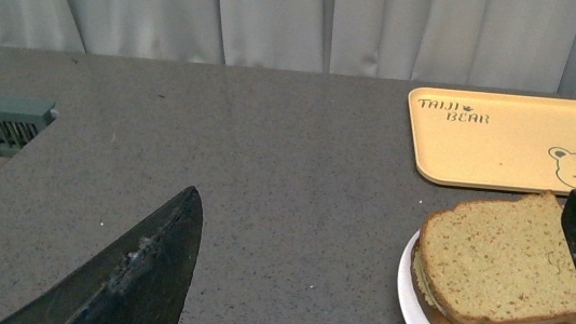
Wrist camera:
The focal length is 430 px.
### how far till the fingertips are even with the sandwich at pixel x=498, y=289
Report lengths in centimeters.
The sandwich at pixel x=498, y=289 is 14.0 cm ahead.

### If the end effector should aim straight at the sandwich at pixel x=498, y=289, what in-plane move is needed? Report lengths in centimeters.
The move is 11.2 cm right and 20.6 cm down.

